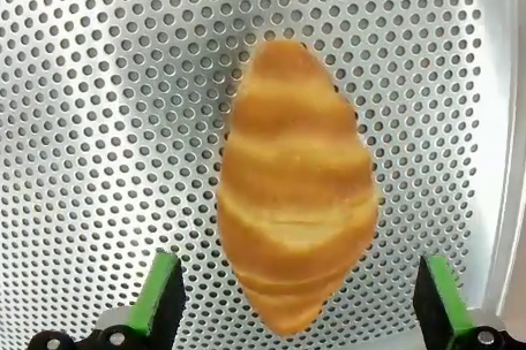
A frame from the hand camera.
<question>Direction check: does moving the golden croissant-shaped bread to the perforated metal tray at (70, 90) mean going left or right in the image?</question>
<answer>left</answer>
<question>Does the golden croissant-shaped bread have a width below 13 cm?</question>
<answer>yes</answer>
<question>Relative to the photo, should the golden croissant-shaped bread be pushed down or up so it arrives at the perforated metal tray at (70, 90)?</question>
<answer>up</answer>
